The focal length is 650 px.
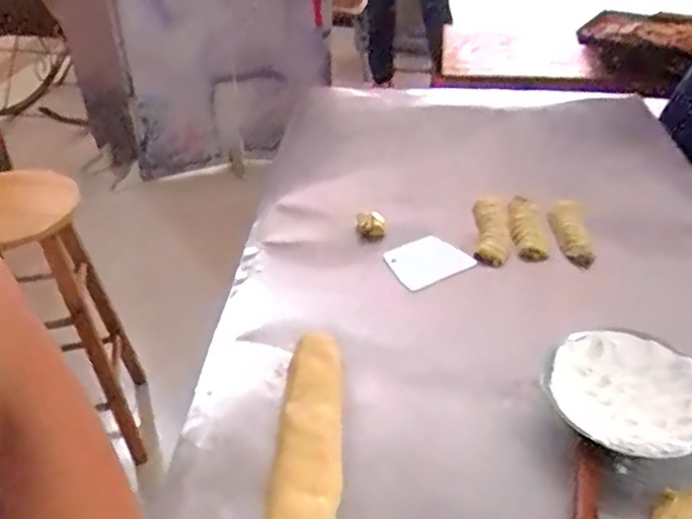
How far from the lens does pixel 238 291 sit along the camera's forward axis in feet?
3.08

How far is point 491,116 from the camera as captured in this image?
5.909ft

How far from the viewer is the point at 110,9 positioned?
2.32 m

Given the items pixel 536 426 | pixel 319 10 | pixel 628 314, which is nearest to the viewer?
pixel 536 426

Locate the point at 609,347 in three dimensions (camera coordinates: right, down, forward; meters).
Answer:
(0.330, 0.110, 0.819)

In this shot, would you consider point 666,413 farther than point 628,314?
No

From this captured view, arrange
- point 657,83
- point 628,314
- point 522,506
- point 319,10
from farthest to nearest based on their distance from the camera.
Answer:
point 657,83, point 319,10, point 628,314, point 522,506

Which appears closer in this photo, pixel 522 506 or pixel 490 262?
pixel 522 506

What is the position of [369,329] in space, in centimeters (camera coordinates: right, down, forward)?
(3.3, 9.8, 91.2)

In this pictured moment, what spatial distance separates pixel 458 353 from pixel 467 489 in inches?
7.75

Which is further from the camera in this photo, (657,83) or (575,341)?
(657,83)

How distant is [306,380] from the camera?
2.518ft

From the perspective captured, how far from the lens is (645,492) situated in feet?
2.26

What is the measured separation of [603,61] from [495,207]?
1.50 meters

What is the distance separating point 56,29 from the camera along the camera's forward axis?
2553 mm

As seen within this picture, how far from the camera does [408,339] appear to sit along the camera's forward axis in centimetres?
89.5

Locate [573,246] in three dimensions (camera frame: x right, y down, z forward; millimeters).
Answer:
(371, -21, 1065)

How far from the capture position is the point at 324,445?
686mm

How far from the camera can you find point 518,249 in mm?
1081

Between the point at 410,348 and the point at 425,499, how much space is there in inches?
8.56

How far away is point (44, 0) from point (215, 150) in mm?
842

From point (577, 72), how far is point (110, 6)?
1.71 m

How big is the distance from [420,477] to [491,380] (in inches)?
6.23
